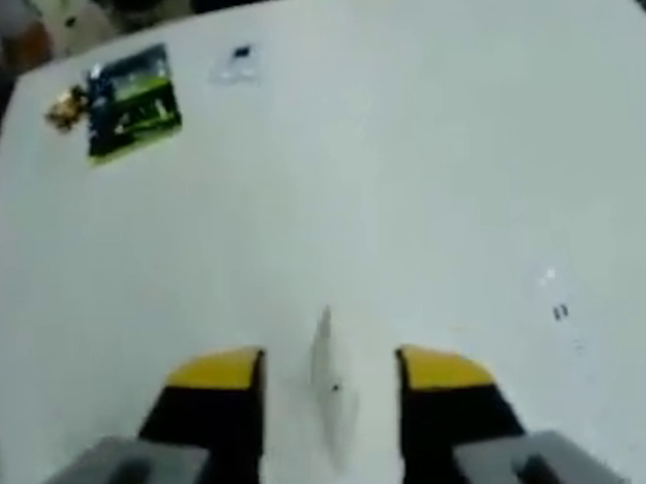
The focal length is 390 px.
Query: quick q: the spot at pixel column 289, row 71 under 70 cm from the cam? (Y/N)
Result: Y
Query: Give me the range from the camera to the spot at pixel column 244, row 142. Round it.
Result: 37 cm
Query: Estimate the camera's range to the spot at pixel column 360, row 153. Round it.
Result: 37 cm
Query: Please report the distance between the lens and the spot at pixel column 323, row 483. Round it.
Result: 26 cm
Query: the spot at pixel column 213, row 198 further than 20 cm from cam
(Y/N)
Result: Y
